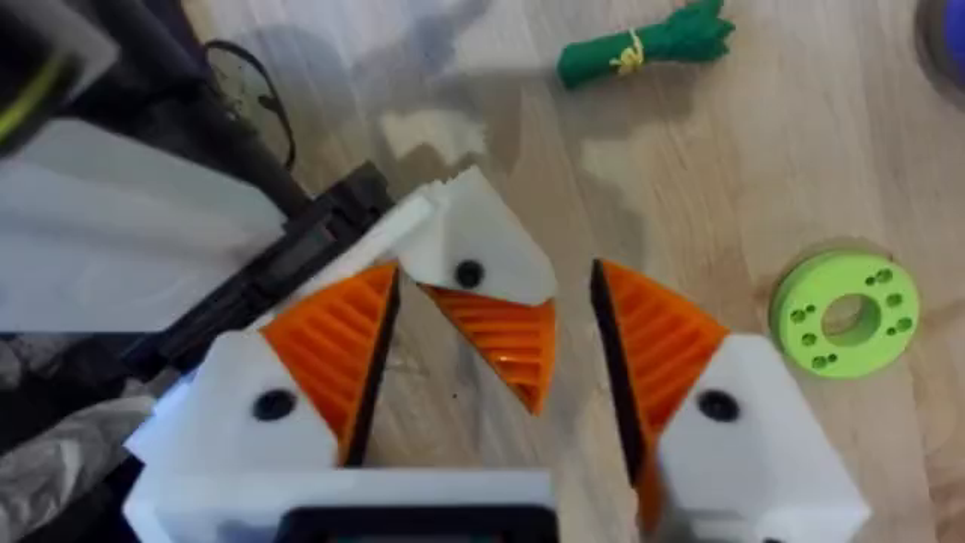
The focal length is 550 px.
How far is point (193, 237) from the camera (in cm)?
16.4
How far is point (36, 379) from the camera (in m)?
1.291
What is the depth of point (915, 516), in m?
0.428
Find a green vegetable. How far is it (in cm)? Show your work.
Position in the image: (649, 44)
Opposite edges: (559, 79), (729, 22)
Size in pixels = √((729 - 559)² + (79 - 22)²) = 179 px
Actual size ≈ 9.9 cm
Depth = focal length × actual size / size in pixels = 550 × 9.9 / 179 = 30.4 cm
